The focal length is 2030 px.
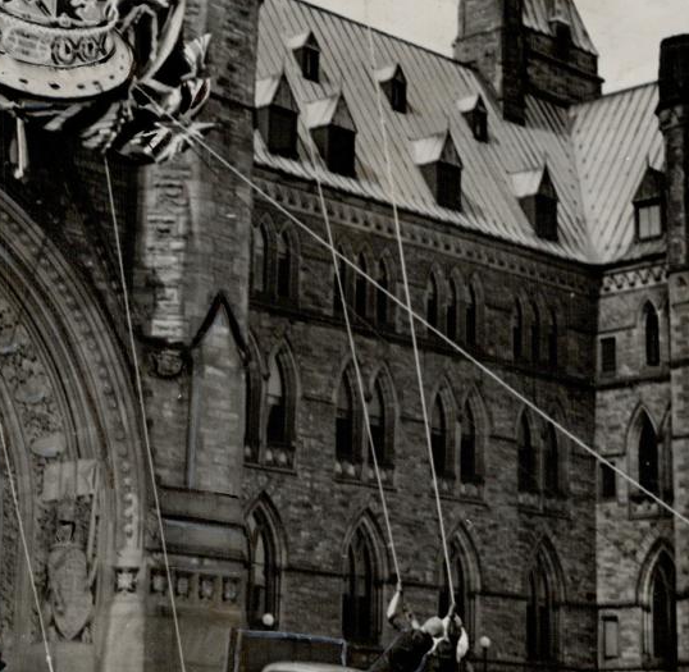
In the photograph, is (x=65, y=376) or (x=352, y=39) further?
(x=352, y=39)

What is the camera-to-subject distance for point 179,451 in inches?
956

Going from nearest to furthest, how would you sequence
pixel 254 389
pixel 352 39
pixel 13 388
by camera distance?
pixel 13 388 < pixel 254 389 < pixel 352 39

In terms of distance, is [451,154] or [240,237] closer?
[240,237]

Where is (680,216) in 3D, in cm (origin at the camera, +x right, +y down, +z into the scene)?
(764, -270, 4600)

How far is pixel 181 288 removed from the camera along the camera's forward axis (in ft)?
80.5

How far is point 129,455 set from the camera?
2369cm

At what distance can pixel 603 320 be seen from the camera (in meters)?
48.6

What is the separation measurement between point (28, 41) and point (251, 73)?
4424 millimetres

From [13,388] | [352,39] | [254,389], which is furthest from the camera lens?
[352,39]

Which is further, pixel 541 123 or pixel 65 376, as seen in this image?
pixel 541 123

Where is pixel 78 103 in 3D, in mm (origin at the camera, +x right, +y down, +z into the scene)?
(-2985, -2616, 22713)

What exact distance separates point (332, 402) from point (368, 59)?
996 cm

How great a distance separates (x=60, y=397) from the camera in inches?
931

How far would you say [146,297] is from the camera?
2448 cm

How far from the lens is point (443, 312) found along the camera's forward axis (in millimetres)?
44652

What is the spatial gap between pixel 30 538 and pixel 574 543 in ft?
82.2

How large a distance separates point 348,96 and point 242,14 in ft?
62.5

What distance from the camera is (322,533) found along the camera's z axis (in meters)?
40.4

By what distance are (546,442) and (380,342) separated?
602 centimetres

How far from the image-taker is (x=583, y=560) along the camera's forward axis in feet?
155

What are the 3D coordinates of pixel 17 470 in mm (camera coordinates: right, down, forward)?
(-3785, 1551, 23653)

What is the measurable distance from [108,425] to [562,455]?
24923 millimetres
